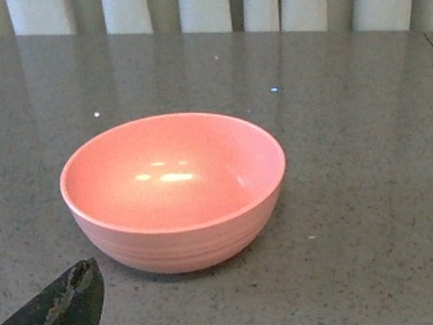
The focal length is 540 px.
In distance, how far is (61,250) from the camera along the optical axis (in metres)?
0.352

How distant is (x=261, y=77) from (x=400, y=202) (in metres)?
0.253

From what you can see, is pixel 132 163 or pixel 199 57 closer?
pixel 132 163

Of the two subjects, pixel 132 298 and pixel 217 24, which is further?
pixel 217 24

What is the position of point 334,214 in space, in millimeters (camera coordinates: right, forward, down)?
(80, 365, 35)

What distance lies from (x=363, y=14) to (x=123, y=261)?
1.703 feet

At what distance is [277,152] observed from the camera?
1.088ft

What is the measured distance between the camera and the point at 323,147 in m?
0.445

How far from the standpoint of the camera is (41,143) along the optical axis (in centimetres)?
47.6

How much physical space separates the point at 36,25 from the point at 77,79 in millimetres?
188

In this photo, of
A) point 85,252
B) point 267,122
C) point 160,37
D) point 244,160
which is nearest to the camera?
point 85,252

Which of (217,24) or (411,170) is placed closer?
(411,170)

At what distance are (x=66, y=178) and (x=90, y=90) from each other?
268mm

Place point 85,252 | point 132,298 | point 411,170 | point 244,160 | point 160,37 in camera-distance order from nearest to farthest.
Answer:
point 132,298 → point 85,252 → point 244,160 → point 411,170 → point 160,37

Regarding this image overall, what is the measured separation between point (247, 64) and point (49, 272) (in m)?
0.351

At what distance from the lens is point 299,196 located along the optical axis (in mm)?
388

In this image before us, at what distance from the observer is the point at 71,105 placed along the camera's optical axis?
0.542 metres

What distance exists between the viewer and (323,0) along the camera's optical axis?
0.682m

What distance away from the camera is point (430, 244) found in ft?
1.091

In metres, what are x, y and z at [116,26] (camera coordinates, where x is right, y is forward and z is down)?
(-0.130, 0.720, -0.179)

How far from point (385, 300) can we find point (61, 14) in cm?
58.6

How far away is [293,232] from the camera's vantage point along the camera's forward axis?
1.157 feet

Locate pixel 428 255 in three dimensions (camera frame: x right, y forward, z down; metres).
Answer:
(0.130, 0.324, 0.057)
